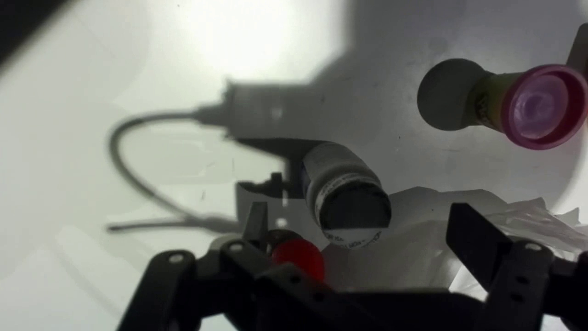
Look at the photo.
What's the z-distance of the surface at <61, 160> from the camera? 24.9 centimetres from the camera.
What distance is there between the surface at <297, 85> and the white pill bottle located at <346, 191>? The distance is about 10.0 centimetres.
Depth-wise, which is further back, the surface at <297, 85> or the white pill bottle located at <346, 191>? The surface at <297, 85> lies farther out.
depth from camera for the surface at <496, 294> I'd estimate 8.6 centimetres.
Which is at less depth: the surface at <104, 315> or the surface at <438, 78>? Closer: the surface at <438, 78>
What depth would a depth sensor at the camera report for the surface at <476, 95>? The depth is 24.2 centimetres.
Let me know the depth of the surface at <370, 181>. Somewhere near 18.4 centimetres.
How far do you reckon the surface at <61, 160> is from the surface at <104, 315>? Somewhere around 13.8 centimetres.
